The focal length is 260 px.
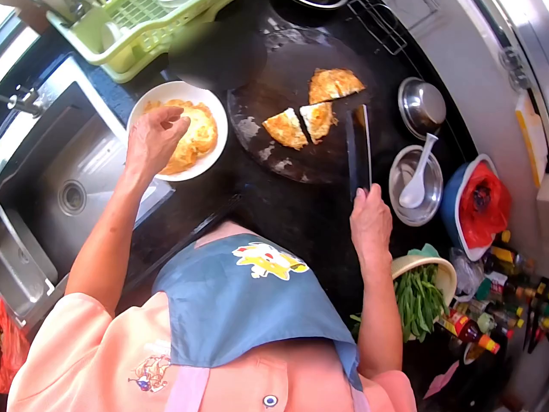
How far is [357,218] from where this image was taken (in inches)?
17.62

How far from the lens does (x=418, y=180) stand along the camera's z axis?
0.60 m

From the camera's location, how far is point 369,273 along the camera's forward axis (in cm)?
41.1

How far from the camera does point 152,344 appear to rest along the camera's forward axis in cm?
19.4

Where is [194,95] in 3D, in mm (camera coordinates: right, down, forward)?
(-158, -226, 484)

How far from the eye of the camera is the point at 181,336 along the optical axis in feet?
0.68

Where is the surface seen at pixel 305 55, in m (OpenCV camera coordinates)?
(0.076, -0.324, 0.503)

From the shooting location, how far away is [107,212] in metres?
0.31

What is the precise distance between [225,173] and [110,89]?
0.33 meters

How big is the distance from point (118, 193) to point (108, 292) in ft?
0.49

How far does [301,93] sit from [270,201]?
0.24 metres

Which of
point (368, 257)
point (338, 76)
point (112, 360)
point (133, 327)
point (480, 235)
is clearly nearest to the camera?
point (112, 360)

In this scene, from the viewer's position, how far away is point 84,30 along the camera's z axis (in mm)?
319

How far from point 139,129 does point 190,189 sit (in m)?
0.21

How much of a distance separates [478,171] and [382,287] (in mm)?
457

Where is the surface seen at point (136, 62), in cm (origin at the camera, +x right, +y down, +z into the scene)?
(-27.1, -29.3, 42.1)

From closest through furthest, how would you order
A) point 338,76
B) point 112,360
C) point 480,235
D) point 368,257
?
point 112,360, point 368,257, point 338,76, point 480,235

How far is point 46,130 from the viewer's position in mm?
475

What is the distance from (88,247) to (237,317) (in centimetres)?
23.4

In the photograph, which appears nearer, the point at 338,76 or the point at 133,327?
the point at 133,327

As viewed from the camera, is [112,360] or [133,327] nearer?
[112,360]

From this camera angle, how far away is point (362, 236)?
0.42 metres
